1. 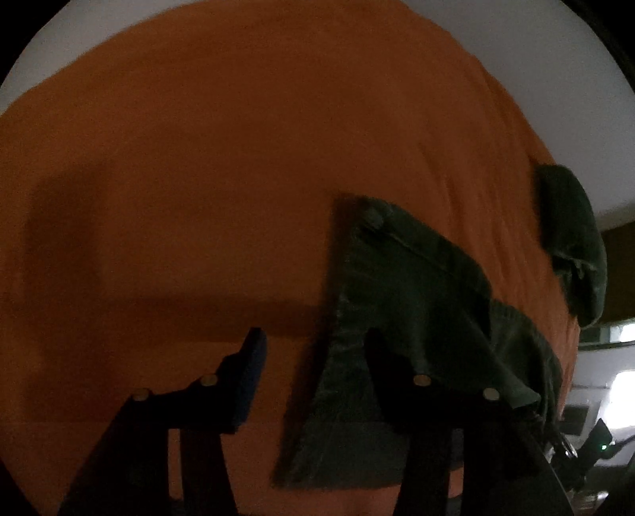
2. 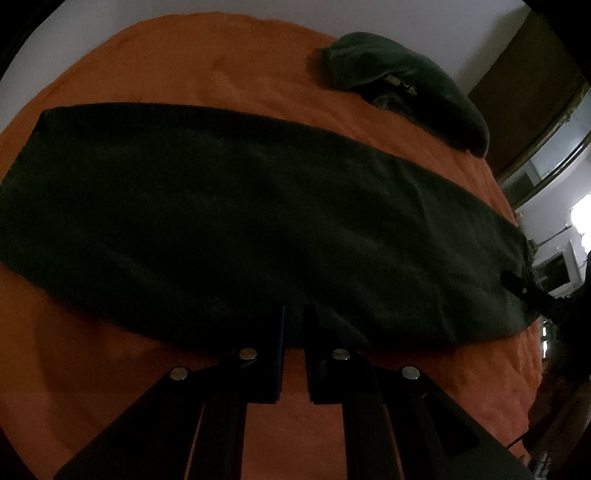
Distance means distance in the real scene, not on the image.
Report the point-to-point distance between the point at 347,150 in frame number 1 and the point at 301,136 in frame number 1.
5.9 cm

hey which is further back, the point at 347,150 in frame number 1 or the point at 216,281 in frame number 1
the point at 347,150 in frame number 1

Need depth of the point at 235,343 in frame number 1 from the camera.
20.0 cm

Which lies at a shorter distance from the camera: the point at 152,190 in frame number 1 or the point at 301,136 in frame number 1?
the point at 152,190 in frame number 1

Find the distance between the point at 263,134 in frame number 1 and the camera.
24.4 cm

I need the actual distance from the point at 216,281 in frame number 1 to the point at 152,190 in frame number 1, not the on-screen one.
11.6 cm

